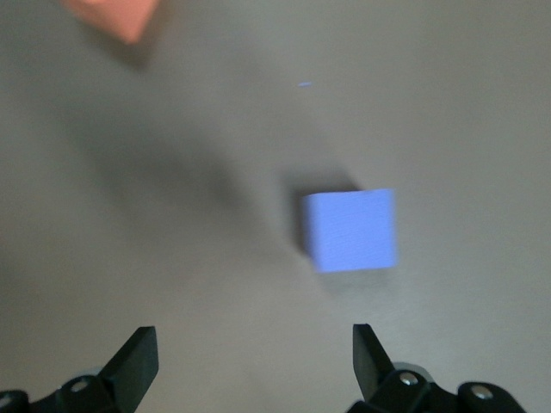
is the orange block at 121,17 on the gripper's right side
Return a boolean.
False
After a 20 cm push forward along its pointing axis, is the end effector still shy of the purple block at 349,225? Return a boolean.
False
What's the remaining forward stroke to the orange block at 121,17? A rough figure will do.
14 cm.
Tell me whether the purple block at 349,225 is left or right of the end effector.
Right.
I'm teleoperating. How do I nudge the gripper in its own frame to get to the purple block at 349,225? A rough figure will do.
7 cm to the right, 4 cm up, 9 cm forward.
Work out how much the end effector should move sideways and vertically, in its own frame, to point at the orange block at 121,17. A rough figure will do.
12 cm to the left, 21 cm up.
